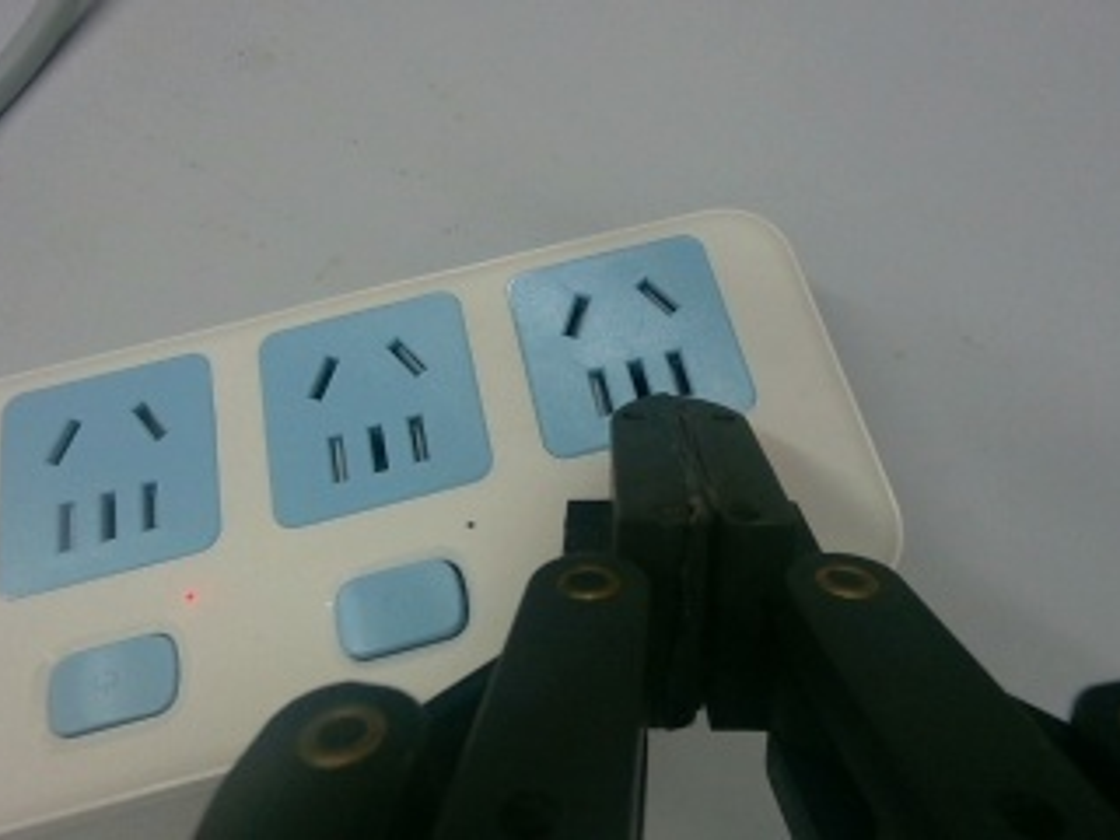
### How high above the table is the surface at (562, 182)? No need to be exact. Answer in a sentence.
Its height is 0 mm.

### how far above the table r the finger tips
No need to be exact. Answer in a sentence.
The tips are 31 mm up.

